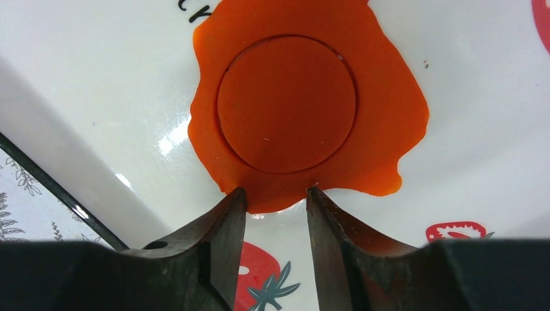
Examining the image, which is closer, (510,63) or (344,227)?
(344,227)

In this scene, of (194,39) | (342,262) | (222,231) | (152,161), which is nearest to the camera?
(342,262)

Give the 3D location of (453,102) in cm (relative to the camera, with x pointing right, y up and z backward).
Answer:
(8.5, 2.8, -13.5)

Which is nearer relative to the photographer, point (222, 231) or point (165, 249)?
point (165, 249)

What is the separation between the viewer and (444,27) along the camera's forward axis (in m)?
0.12

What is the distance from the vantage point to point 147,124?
134 mm

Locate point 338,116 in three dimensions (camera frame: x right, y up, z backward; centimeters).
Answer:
(2.9, 2.0, -13.3)

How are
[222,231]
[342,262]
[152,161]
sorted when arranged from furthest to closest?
[152,161] → [222,231] → [342,262]

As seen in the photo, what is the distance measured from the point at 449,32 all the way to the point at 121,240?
0.658 feet

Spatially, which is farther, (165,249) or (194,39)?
(194,39)

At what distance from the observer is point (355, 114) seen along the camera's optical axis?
13.4cm

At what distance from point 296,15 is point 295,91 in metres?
0.03

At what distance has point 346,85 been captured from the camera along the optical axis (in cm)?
12.8

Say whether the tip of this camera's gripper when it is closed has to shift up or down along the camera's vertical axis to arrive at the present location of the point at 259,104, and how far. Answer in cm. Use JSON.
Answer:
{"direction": "up", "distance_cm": 4.3}

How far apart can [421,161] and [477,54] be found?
56 millimetres

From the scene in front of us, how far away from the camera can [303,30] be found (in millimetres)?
117

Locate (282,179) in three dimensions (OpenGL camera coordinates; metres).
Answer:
(0.002, -0.011, -0.146)

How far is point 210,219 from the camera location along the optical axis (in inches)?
3.86

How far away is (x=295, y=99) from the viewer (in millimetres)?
128

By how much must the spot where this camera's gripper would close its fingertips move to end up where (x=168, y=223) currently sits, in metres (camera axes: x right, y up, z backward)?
(-0.060, -0.018, -0.007)

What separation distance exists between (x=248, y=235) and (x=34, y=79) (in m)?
0.13

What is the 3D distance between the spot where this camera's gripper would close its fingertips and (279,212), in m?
0.01

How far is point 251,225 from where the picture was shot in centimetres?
15.9

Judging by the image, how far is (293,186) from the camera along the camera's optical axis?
148mm

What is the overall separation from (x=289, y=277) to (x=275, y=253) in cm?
2.2

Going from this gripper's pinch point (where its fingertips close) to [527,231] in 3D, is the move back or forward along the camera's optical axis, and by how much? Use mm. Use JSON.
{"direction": "forward", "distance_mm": 21}
